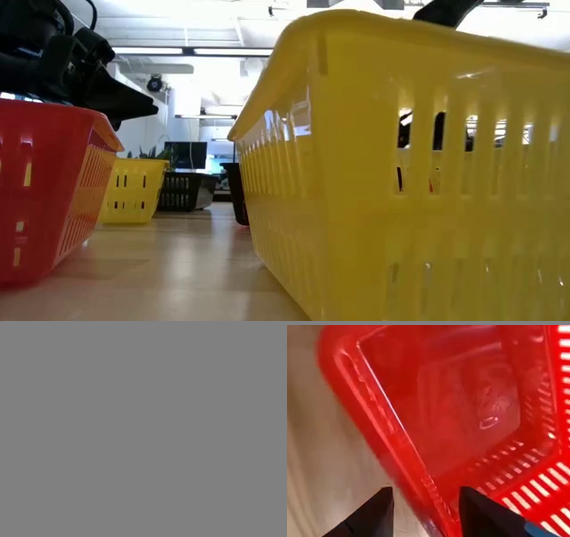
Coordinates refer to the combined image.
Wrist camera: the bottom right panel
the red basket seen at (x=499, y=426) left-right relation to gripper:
right
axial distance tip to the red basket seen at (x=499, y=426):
0.05 metres
